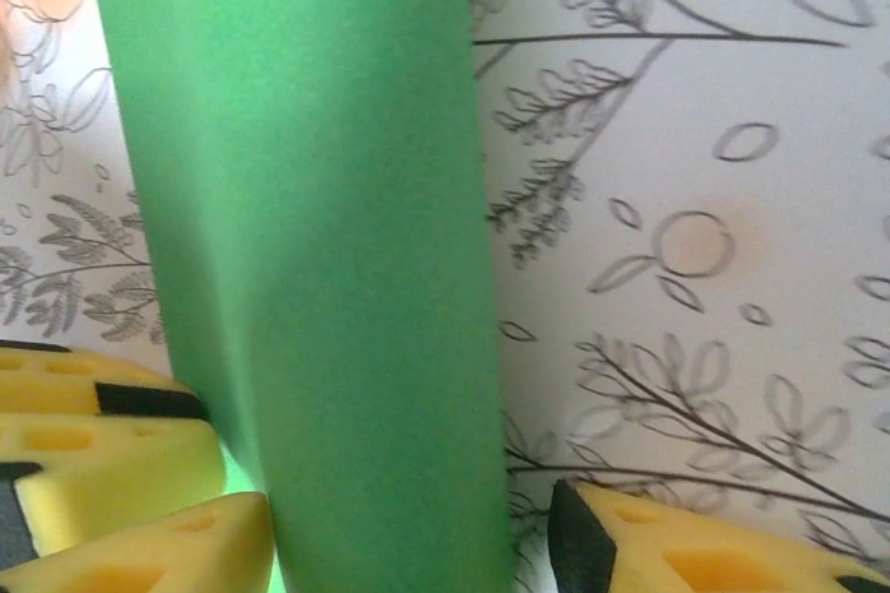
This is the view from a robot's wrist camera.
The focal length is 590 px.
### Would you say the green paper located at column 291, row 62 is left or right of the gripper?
left

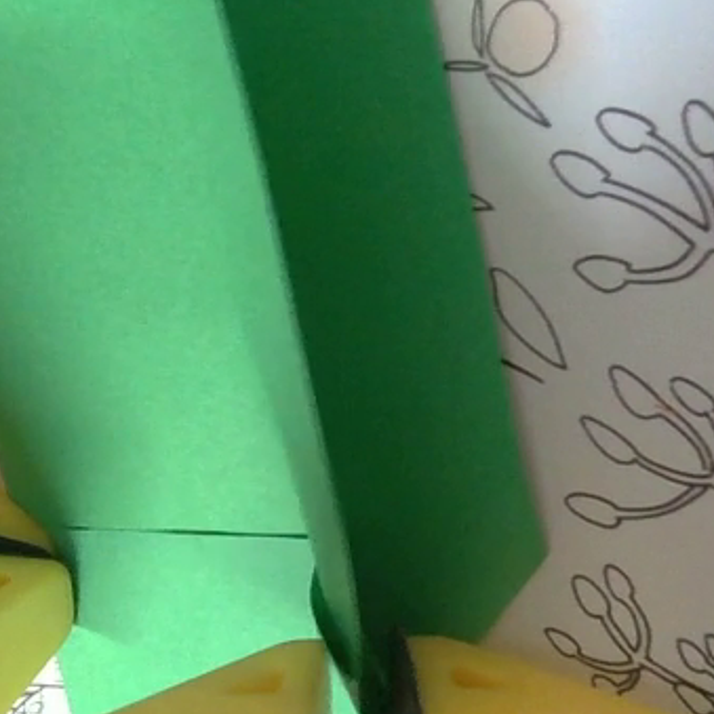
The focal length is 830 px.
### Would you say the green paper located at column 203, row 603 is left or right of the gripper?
left

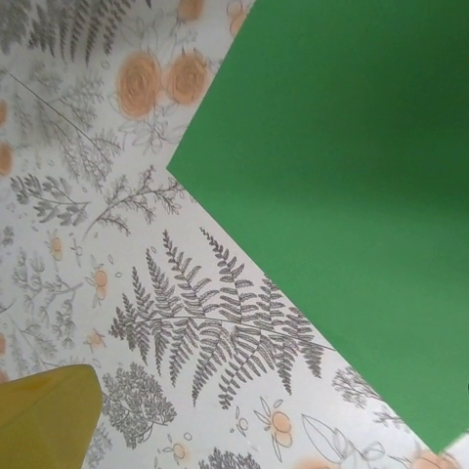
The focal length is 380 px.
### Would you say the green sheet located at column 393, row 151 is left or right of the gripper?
right

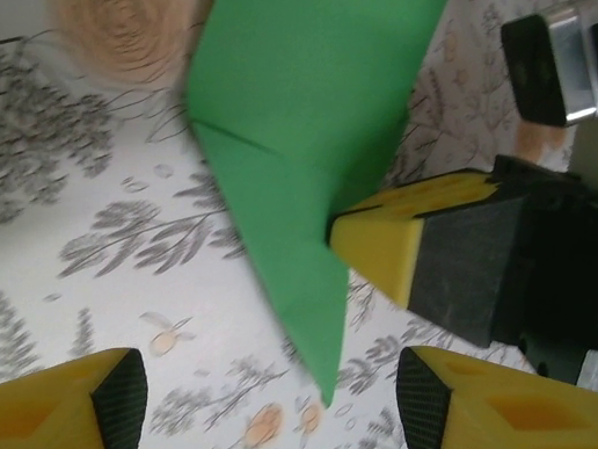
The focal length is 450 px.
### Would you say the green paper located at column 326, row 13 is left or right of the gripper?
right

